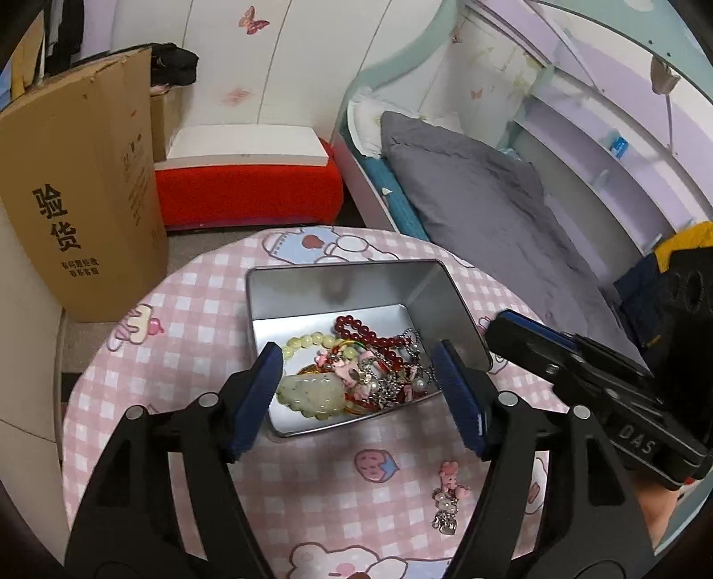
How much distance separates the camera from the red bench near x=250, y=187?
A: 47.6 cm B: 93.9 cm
B

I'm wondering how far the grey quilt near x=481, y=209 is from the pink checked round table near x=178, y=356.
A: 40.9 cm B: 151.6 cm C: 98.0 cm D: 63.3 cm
C

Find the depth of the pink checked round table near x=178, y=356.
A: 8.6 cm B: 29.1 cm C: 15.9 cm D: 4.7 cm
C

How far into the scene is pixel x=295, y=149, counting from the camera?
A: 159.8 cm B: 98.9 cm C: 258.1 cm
B

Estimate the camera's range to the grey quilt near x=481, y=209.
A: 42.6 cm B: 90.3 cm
B

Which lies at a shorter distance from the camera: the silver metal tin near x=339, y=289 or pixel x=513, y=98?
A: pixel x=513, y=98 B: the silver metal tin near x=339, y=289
B

